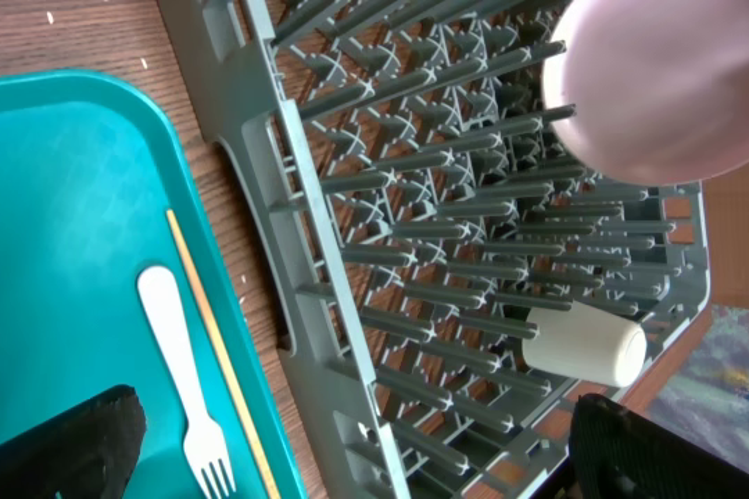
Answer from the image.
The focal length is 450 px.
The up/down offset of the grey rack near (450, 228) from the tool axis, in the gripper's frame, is 5.2 cm down.
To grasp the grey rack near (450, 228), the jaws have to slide right.
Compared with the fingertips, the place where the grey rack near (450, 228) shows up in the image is higher.
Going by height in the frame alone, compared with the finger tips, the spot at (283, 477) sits lower.
